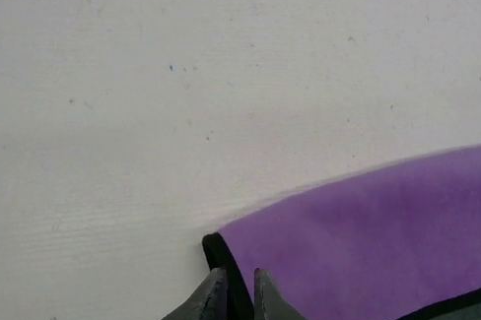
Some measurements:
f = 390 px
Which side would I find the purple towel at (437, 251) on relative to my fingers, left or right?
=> right
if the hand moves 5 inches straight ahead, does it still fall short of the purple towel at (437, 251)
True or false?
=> false
